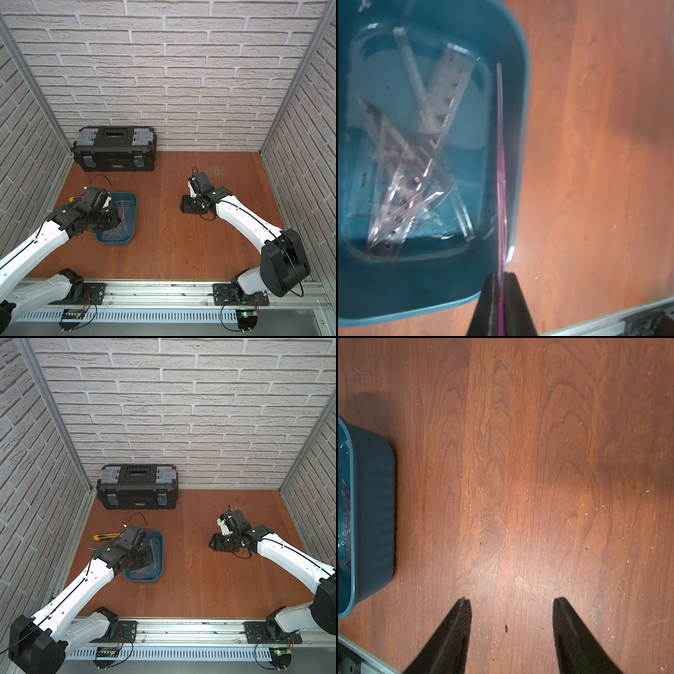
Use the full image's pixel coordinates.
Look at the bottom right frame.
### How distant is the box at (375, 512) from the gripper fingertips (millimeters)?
235 millimeters.

